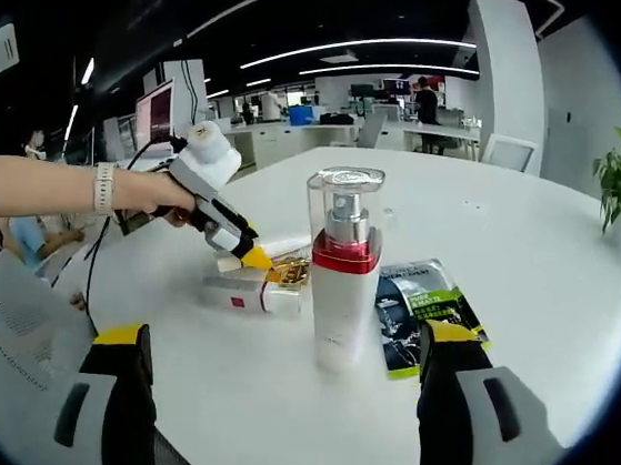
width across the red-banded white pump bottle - 0.039 metres.
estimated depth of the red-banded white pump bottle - 0.113 metres.
